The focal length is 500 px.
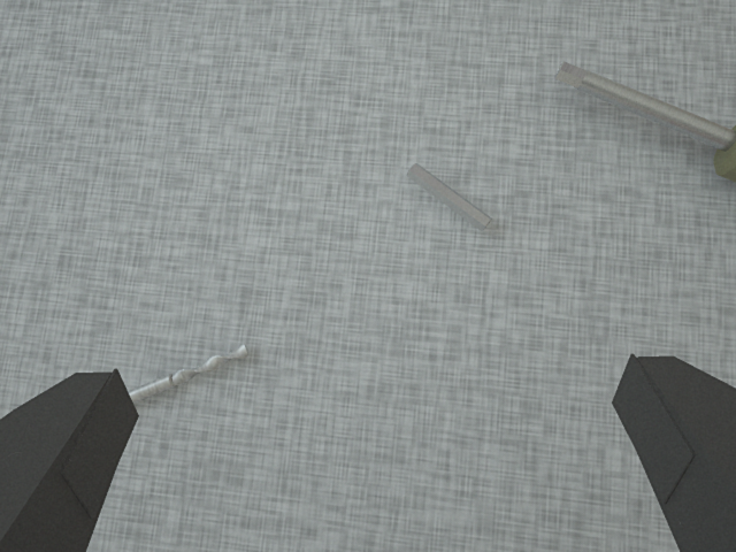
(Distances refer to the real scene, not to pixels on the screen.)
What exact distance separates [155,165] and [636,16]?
0.22 meters

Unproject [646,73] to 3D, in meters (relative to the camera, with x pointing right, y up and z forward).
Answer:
(0.117, 0.085, 0.210)

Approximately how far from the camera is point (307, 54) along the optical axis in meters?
0.22

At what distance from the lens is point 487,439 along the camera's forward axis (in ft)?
0.63

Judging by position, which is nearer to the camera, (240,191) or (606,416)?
(606,416)

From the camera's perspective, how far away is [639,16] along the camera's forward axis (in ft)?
0.70

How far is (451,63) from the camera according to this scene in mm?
217

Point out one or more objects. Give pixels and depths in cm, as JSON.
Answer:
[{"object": "screwdriver", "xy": [658, 114], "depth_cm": 19.0}]

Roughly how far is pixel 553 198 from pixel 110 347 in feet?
0.63

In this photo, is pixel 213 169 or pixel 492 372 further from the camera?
pixel 213 169

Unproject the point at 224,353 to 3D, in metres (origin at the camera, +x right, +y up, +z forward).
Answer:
(-0.058, -0.032, 0.205)

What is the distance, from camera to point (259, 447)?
19.8cm

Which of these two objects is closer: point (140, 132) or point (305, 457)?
point (305, 457)

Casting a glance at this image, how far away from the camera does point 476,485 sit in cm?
19.0

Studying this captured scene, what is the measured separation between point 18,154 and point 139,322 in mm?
98

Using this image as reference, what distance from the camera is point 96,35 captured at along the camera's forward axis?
0.23 m

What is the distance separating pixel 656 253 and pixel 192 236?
0.621 feet

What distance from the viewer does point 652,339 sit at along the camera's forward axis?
0.19m
